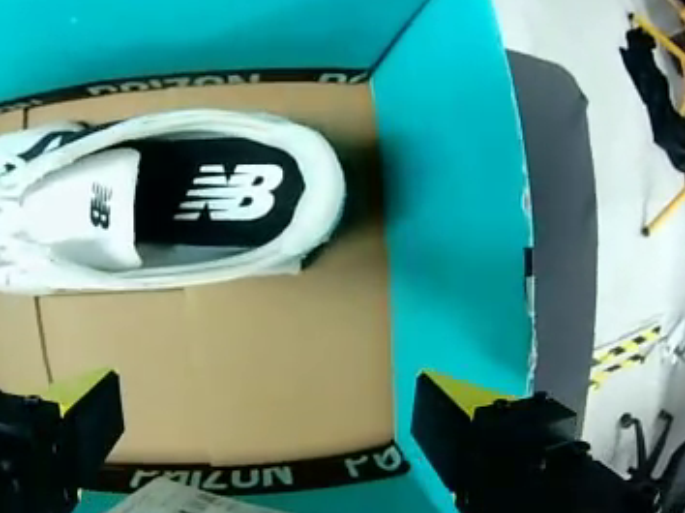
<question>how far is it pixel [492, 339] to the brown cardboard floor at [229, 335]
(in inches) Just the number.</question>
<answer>6.8</answer>
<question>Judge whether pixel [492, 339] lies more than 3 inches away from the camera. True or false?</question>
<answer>true</answer>
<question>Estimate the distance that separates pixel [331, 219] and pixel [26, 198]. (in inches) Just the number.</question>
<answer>5.8</answer>
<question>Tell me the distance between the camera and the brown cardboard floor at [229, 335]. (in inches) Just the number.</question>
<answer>10.3</answer>
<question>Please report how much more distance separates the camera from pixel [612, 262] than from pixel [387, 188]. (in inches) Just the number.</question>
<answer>42.1</answer>
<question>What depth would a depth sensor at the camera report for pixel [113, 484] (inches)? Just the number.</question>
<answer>8.8</answer>
